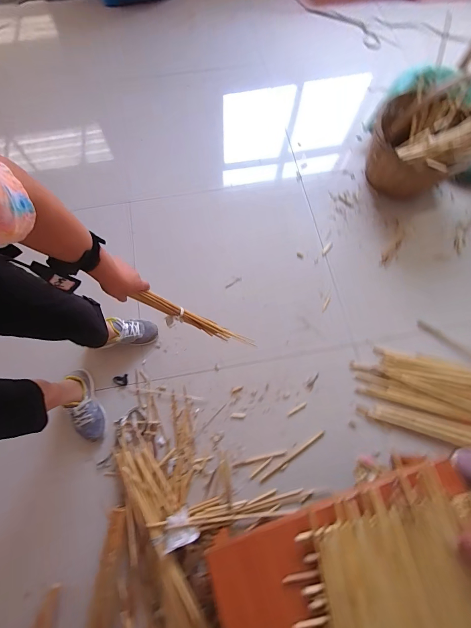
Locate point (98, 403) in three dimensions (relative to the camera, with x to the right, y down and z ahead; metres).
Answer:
(-0.477, 0.312, 1.038)

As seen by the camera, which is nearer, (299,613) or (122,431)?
(299,613)

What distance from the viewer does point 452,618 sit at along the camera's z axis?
2.352ft

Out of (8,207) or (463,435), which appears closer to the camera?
(8,207)

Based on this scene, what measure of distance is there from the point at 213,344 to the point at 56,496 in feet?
2.313

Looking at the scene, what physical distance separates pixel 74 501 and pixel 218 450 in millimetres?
485

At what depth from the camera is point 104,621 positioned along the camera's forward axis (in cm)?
85.9

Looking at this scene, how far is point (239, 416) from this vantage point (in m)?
1.060

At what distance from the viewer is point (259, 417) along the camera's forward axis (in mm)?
1064

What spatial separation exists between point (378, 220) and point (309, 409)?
2.865 feet

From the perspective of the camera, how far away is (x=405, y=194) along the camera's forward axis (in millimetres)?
1323

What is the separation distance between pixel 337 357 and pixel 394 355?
21.1 centimetres

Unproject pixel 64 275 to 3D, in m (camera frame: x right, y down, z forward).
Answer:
(-0.274, -0.061, 0.468)

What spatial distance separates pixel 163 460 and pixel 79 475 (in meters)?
0.280

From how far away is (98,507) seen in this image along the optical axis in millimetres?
971

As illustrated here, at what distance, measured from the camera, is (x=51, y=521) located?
0.949m

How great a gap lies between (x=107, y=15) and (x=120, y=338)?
7.617 feet

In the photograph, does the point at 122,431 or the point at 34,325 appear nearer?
the point at 34,325

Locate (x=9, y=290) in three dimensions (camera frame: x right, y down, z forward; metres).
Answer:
(-0.427, -0.044, 0.549)

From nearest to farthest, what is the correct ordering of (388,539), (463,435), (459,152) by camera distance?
(388,539) → (463,435) → (459,152)

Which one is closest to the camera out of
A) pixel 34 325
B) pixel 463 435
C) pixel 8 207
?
pixel 8 207

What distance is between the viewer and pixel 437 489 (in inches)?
31.45

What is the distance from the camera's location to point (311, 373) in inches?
44.12
